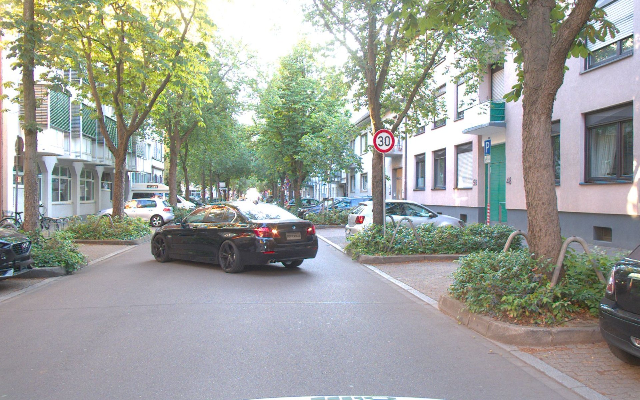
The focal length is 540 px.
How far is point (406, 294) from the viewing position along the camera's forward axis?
8.95 metres

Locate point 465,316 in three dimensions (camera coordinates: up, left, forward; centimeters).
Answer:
(-145, -179, 685)

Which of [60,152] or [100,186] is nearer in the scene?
[60,152]

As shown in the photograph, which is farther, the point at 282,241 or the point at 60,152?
the point at 60,152

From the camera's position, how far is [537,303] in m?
6.02

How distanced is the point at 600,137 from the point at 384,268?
7.93m

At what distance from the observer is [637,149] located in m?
13.1

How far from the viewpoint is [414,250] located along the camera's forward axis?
13568 millimetres

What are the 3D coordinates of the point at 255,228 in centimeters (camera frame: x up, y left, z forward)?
(-60, 139, 1077)

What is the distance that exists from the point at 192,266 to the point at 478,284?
7416mm

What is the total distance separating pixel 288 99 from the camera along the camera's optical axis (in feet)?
123

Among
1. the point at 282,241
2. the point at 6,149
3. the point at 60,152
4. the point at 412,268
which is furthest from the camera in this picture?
the point at 60,152

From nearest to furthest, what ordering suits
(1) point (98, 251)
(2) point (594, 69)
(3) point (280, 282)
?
(3) point (280, 282), (2) point (594, 69), (1) point (98, 251)

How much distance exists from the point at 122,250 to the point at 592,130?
1424cm

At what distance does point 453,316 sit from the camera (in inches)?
281

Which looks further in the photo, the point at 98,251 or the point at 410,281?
the point at 98,251

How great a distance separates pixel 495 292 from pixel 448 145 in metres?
20.1

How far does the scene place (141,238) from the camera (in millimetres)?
18879

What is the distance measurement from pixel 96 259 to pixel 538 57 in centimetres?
1181

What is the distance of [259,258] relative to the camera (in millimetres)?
10611

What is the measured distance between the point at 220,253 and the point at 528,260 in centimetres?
670

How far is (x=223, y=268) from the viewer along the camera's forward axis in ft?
37.0

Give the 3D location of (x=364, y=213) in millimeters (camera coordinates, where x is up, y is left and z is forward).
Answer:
(-500, -1221, 16580)
